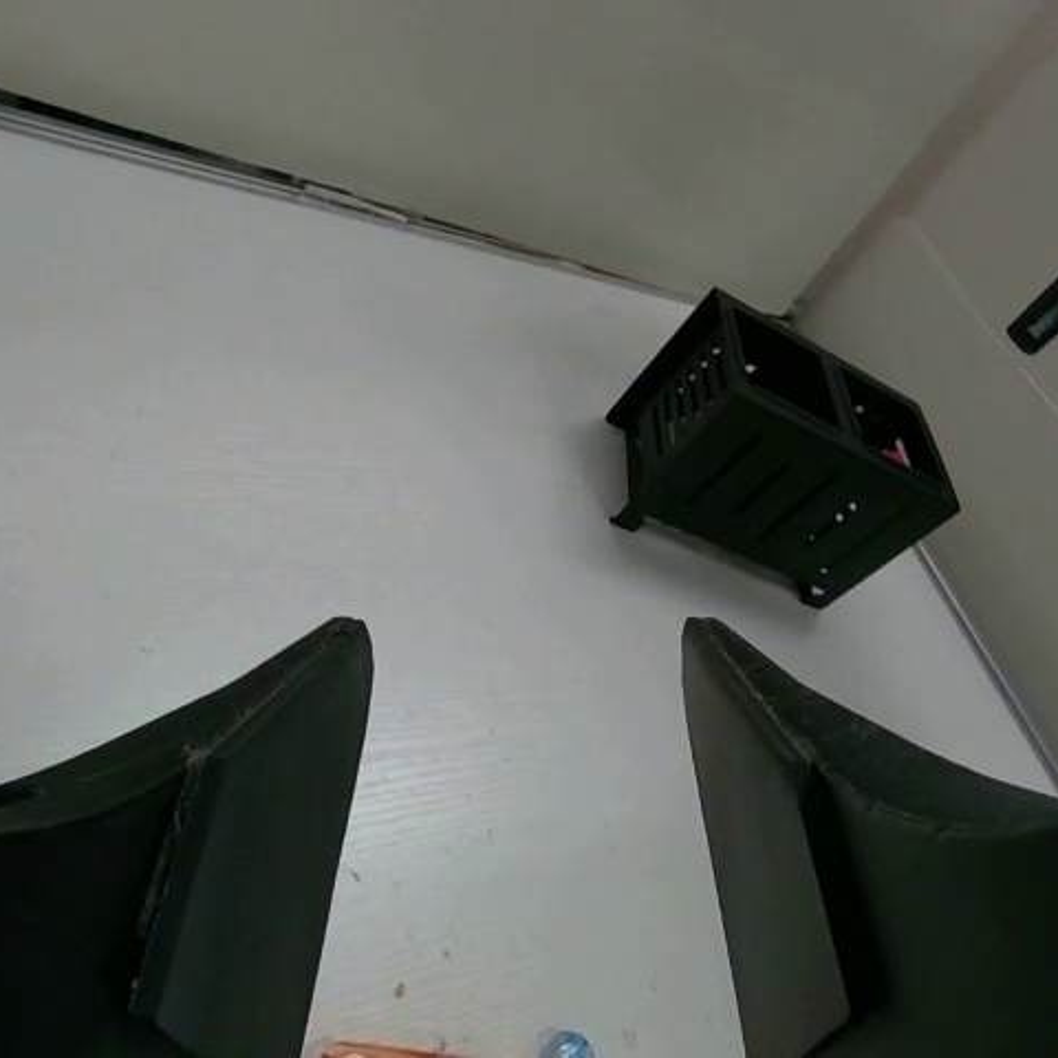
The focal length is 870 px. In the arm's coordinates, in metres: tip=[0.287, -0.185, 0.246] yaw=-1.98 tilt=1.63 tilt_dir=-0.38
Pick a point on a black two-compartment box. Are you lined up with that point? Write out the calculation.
Black two-compartment box: at (768, 450)
Going straight down, the gripper lands at: (204, 982)
Offset right in the picture ~ 0.224 m
Offset up in the picture ~ 0.298 m
Picture right, in the arm's axes = (cos(yaw), sin(yaw)) = (cos(-1.98), sin(-1.98)) = (-0.398, -0.917)
Picture up, in the arm's axes = (-sin(yaw), cos(yaw)) = (0.917, -0.398)
Move = offset right * picture right + offset up * picture up = 0.224 * (-0.398, -0.917) + 0.298 * (0.917, -0.398) = (0.184, -0.324) m
Target = tip + move = (0.287, -0.185) + (0.184, -0.324) = (0.471, -0.509) m
Distance to move = sqrt(0.184**2 + (-0.324)**2) = 0.373 m
Lined up (within 0.02 m)? 0.373 >= 0.02, so no
